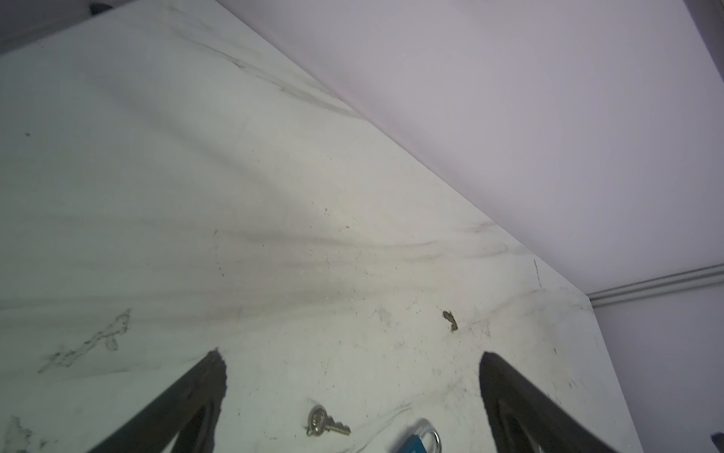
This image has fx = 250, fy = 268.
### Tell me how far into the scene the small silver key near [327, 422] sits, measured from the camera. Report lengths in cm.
About 22.6 cm.

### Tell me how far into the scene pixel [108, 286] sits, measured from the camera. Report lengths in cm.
About 18.5 cm.

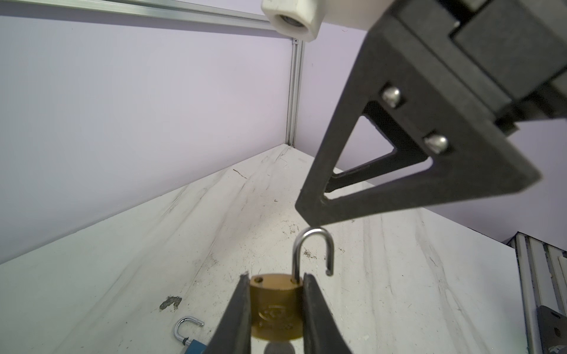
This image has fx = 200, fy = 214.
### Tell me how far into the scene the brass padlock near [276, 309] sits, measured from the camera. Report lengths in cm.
About 7.4 cm.

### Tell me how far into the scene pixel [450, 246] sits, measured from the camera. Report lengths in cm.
About 44.9 cm.

